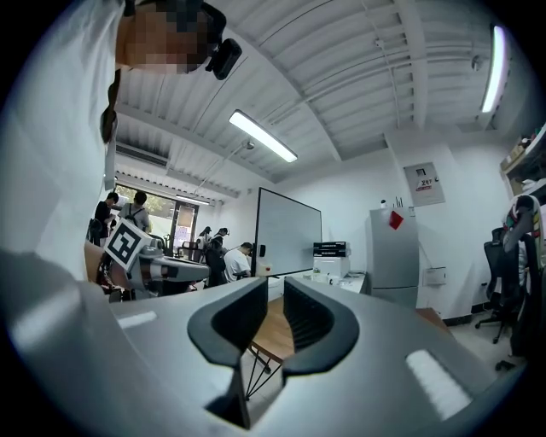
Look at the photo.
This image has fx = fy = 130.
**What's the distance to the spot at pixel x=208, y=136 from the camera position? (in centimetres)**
194.3 centimetres.

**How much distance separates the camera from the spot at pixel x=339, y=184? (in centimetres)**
212.3 centimetres.

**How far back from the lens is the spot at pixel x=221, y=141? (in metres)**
2.065 metres.

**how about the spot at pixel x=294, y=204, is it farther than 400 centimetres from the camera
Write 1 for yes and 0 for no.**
0

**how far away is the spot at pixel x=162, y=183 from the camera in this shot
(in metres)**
3.517 metres.

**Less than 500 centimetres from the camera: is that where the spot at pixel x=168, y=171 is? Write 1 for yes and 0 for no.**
1

